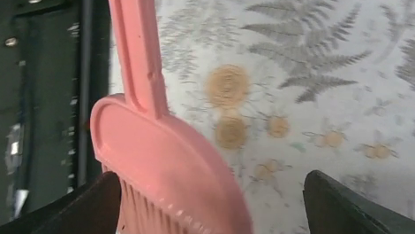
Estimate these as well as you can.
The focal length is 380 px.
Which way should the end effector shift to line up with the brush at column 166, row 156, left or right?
Looks like left.
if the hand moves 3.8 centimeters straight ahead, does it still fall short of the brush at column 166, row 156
No.
